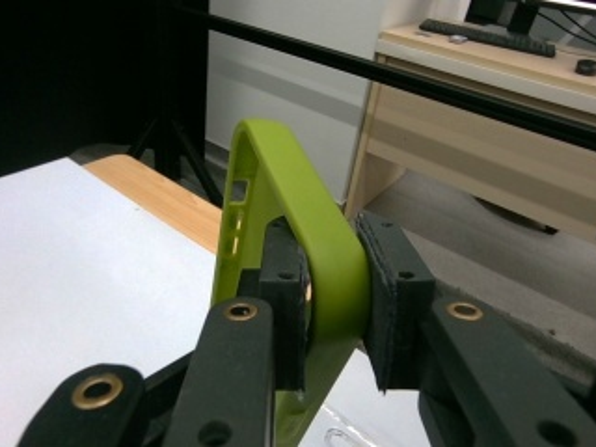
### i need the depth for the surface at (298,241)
approximately 3.5 inches

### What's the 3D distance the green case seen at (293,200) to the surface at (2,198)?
approximately 23.6 inches

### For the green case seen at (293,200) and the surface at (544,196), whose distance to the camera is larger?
the surface at (544,196)

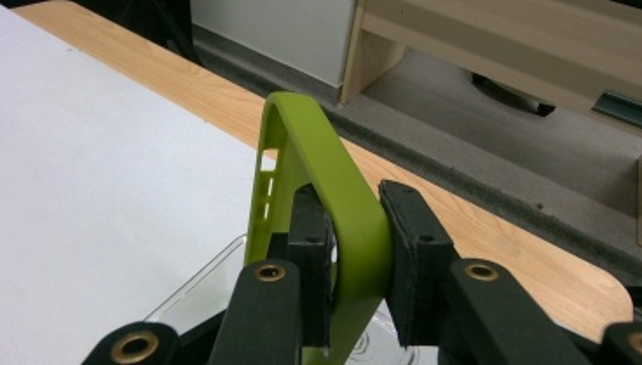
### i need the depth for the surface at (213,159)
approximately 13.1 inches

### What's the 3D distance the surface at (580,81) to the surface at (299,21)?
approximately 38.1 inches

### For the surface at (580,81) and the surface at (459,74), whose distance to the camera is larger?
the surface at (459,74)

